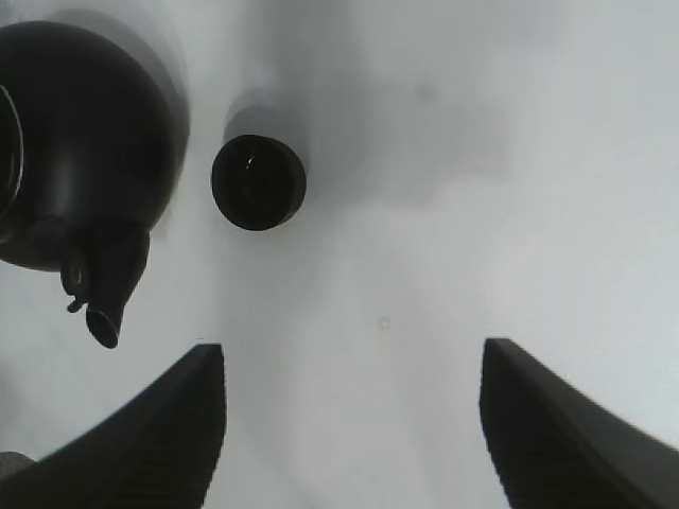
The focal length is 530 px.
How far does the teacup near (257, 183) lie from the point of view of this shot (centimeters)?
Around 29.6 centimeters.
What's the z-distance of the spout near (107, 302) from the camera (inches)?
Around 9.4 inches.
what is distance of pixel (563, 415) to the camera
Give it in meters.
Around 0.084 meters.
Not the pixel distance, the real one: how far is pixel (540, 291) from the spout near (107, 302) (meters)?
Around 0.204 meters.
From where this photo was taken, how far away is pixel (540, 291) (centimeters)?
Around 26.3 centimeters.
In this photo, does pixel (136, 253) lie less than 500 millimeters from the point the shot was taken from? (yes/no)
Yes.
